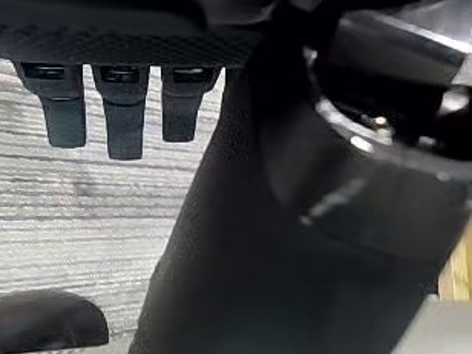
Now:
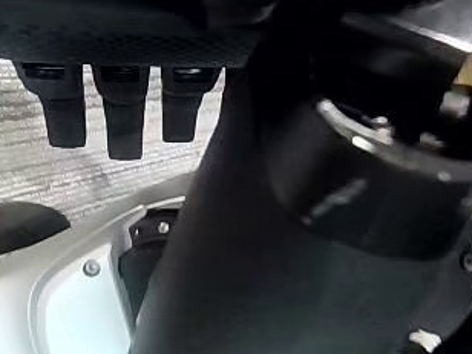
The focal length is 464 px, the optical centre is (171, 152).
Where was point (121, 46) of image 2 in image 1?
on the gripper
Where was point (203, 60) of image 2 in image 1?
on the gripper
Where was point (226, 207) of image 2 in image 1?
on the gripper
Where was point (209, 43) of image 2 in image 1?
on the gripper
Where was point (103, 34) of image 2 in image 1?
on the gripper
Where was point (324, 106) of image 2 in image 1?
on the gripper
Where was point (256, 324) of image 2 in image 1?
on the gripper
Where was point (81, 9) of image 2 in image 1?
on the gripper
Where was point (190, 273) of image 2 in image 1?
on the gripper
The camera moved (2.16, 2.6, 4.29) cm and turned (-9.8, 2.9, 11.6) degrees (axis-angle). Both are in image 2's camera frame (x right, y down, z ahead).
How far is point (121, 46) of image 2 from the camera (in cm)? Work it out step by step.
Match in image 1: it moves with the camera, so can't triangulate
Estimated depth: about 7.8 cm
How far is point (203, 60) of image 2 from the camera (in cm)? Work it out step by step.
Match in image 1: it moves with the camera, so can't triangulate
Estimated depth: about 8.4 cm
